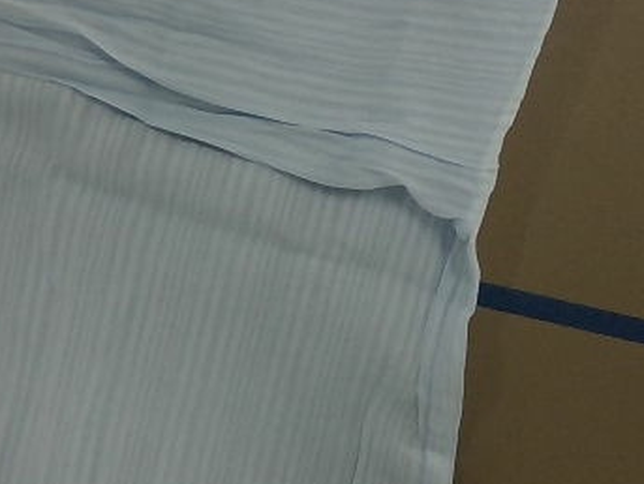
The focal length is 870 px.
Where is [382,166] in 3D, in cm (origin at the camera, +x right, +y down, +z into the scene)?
(2.3, -2.9, 33.0)

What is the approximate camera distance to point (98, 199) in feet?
1.116

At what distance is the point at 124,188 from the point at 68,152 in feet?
0.081

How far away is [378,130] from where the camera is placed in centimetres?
33.0

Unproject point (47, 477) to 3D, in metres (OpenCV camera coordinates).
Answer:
(-0.104, 0.089, 0.351)

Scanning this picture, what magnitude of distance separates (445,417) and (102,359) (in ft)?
0.439

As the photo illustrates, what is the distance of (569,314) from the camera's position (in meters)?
0.342

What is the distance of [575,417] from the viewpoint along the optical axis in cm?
34.6

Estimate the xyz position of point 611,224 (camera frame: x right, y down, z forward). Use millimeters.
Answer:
(115, -7, 338)

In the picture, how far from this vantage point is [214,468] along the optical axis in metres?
0.349

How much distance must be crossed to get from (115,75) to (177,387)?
0.122 meters

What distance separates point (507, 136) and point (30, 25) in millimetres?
187

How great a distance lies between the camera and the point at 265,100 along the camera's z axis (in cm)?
33.3

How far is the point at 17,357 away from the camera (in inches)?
13.69

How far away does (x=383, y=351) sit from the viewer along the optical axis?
341 millimetres

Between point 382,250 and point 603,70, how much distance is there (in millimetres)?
113

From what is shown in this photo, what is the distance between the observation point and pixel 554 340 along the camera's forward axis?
34.3 centimetres

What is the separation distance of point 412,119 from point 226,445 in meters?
0.146
